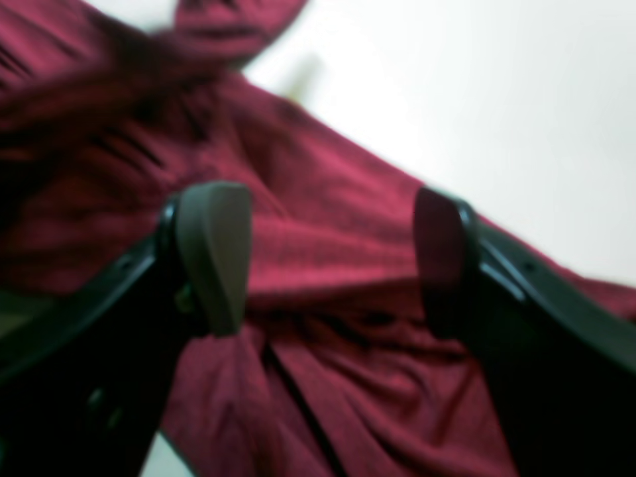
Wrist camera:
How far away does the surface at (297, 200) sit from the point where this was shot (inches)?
approximately 8.4in
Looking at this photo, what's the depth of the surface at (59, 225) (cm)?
approximately 18.8cm
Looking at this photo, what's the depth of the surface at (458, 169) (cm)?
approximately 22.4cm
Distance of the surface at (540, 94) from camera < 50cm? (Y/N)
Y
